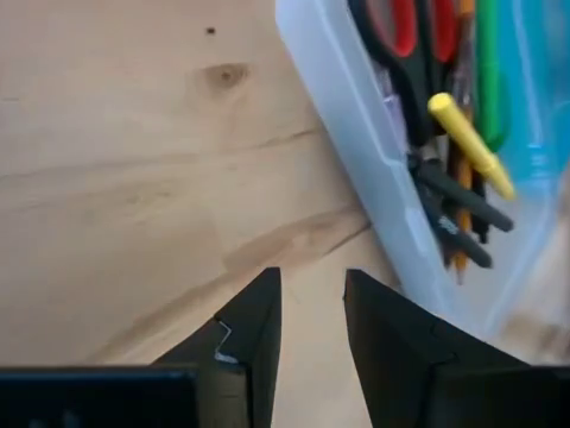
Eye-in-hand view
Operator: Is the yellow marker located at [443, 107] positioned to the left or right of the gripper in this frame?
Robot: Right
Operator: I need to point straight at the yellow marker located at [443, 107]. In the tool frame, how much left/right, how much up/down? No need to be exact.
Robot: Right: 0.07 meters, up: 0.04 meters
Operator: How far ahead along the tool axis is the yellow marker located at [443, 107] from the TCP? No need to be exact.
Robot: 0.10 meters
